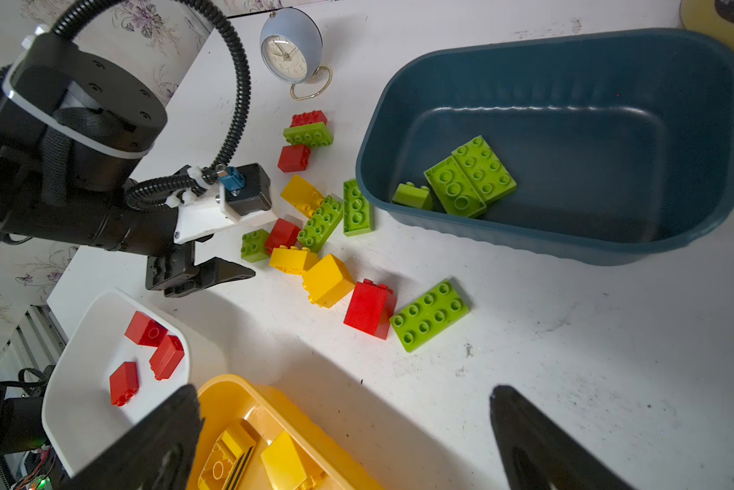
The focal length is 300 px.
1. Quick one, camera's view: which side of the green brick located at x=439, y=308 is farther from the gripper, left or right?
right
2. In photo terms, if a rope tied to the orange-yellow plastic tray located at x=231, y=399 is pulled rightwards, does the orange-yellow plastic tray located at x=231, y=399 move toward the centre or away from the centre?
toward the centre
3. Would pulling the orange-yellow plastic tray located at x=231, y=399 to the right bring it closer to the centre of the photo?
yes
